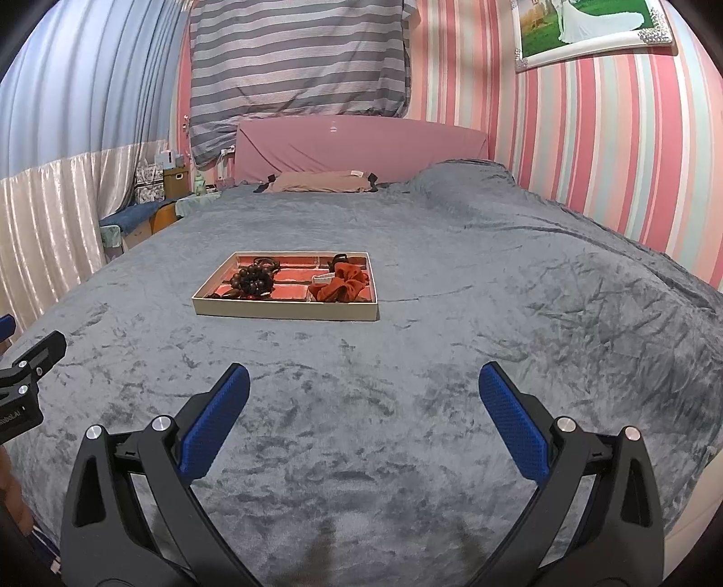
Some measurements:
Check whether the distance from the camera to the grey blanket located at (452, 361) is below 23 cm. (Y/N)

N.

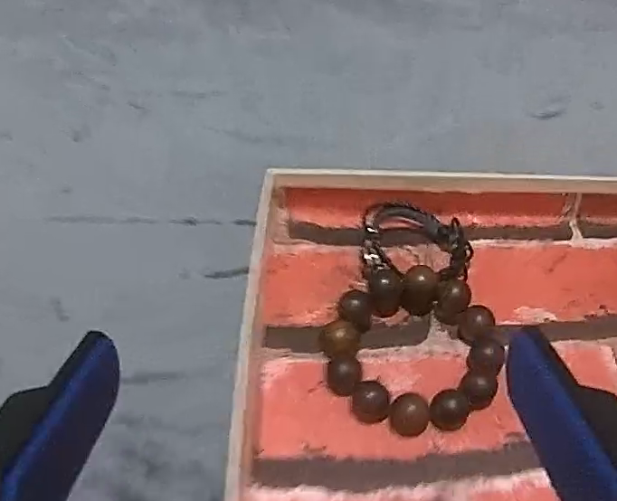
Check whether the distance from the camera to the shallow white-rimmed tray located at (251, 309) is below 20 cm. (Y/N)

N.

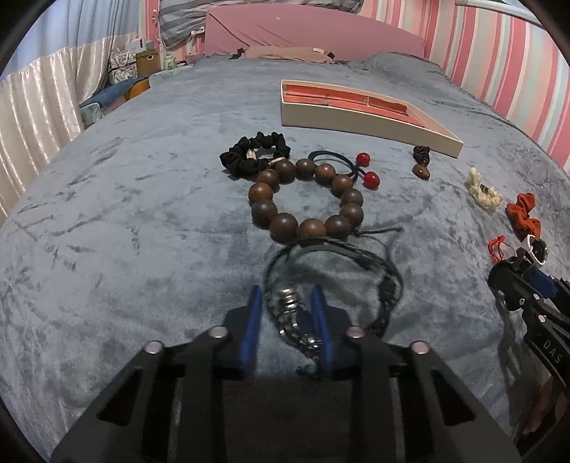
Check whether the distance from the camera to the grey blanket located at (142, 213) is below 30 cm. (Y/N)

Y.

